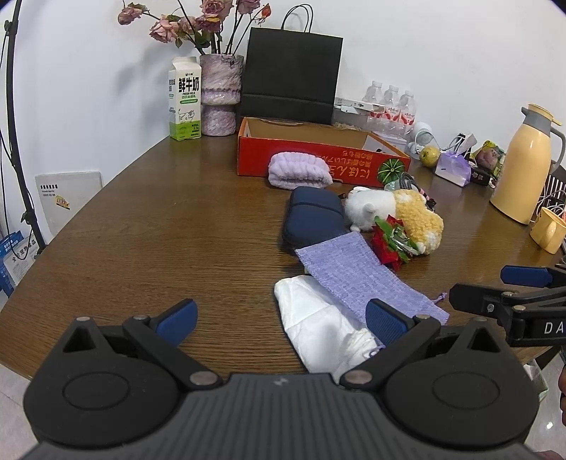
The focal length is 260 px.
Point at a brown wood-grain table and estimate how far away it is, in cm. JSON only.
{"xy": [141, 229], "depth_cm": 29.1}
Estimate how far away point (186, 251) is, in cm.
26.8
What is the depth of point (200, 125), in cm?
66.3
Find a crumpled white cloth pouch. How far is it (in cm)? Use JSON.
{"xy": [314, 325], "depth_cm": 19.4}
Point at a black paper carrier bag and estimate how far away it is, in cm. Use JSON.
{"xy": [292, 75], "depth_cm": 61.7}
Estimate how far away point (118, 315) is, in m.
0.186
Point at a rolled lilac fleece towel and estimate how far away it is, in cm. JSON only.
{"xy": [297, 171], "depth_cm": 39.8}
